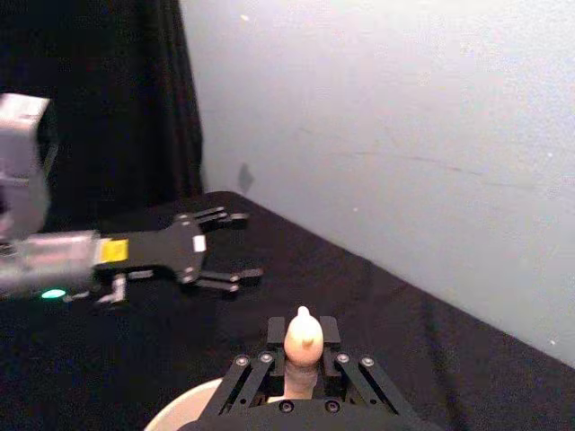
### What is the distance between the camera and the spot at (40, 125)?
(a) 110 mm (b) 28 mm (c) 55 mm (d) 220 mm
d

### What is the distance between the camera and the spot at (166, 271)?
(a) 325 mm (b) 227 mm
a

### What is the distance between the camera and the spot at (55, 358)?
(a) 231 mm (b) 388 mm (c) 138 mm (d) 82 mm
b

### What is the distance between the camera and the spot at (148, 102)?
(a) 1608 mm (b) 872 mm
b

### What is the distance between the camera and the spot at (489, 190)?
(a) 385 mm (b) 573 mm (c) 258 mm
a

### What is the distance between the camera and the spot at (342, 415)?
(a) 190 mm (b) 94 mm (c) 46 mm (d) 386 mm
b

